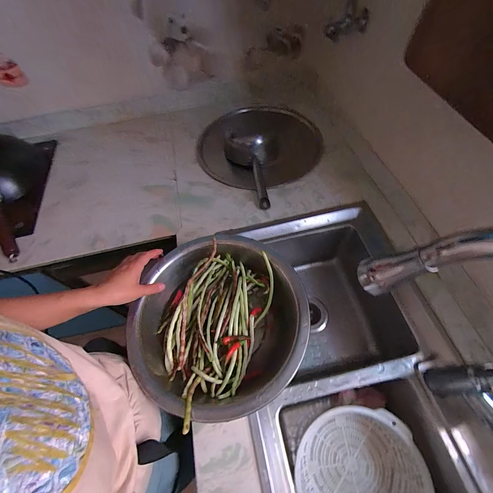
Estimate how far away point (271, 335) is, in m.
0.439
